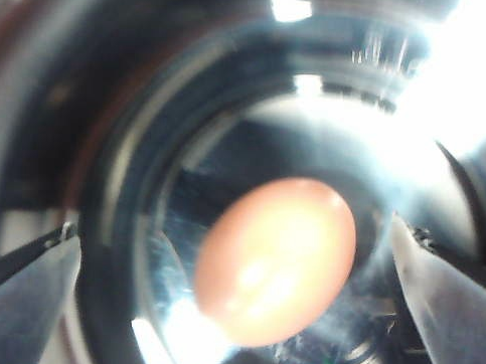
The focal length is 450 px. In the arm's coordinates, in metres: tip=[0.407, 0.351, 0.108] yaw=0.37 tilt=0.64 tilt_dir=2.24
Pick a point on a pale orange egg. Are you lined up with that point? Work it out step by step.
Pale orange egg: pixel (277, 260)
Spot straight below the gripper: (239, 236)
Gap right in the image: about 0.011 m
Gap up in the image: about -0.007 m
Image right, in the arm's axes = (cos(yaw), sin(yaw)) = (cos(0.37), sin(0.37)) = (0.932, 0.362)
Image up, in the arm's axes = (-sin(yaw), cos(yaw)) = (-0.362, 0.932)
Move = gap right * image right + gap up * image up = 0.011 * (0.932, 0.362) + (-0.007) * (-0.362, 0.932) = (0.013, -0.003) m
Goal = tip + move = (0.407, 0.351) + (0.013, -0.003) = (0.420, 0.348) m
Distance to move = sqrt(0.013^2 + (-0.003)^2) = 0.013 m
Lined up (within 0.02 m)? 0.013 < 0.02, so yes
